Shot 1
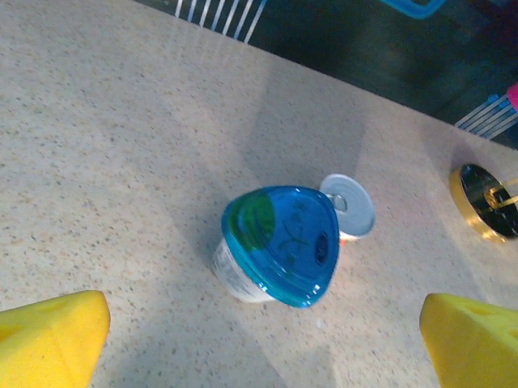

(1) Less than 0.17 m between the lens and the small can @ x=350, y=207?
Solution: no
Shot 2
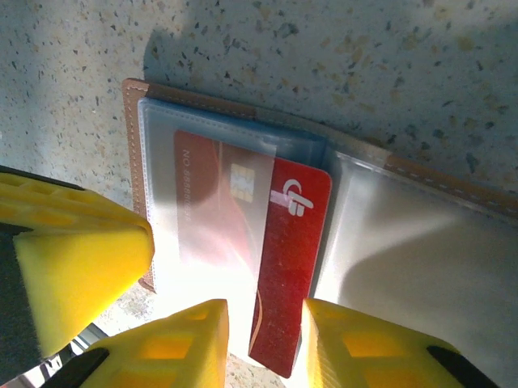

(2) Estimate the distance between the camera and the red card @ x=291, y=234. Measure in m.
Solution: 0.092 m
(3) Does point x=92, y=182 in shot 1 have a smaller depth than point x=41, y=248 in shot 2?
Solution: no
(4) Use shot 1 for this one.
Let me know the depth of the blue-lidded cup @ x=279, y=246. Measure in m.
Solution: 0.228 m
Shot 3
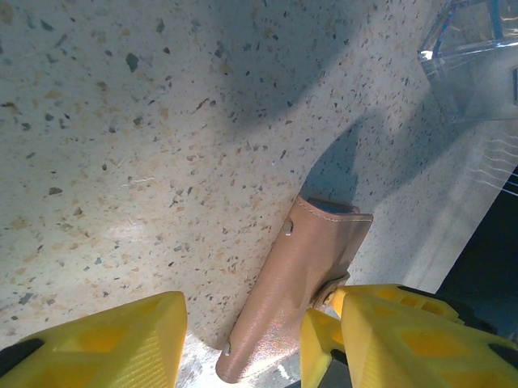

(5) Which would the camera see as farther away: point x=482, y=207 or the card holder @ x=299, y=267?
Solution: point x=482, y=207
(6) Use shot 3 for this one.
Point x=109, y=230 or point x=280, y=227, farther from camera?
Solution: point x=280, y=227
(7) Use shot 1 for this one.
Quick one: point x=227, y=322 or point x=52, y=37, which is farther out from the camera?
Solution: point x=52, y=37
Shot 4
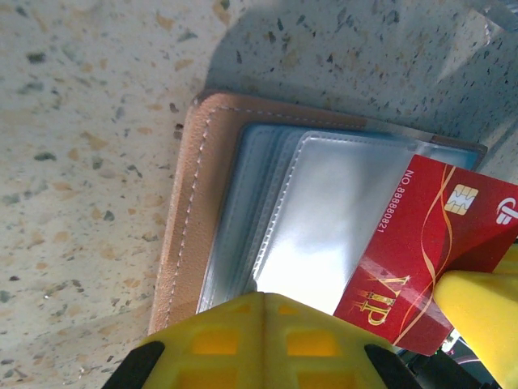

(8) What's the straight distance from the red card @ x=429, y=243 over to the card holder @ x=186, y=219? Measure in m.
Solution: 0.097 m
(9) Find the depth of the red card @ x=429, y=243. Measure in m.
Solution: 0.121 m
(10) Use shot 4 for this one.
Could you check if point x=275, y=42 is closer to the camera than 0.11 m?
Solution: yes
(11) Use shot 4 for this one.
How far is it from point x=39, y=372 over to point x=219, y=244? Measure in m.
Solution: 0.052 m
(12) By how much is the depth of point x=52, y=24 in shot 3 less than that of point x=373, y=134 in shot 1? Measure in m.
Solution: 0.470 m
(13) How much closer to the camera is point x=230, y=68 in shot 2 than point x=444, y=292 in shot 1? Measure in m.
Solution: 0.334 m
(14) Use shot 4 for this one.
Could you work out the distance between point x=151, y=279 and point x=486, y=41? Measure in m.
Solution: 0.149 m
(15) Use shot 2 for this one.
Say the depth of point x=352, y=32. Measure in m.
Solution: 0.076 m
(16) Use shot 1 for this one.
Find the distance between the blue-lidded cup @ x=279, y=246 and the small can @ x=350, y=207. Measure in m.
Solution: 0.145 m
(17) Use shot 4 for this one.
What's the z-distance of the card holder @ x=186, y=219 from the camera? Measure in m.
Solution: 0.071 m
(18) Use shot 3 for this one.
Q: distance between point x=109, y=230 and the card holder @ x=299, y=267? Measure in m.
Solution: 0.089 m
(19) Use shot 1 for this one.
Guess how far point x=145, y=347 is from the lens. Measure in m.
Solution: 0.255 m
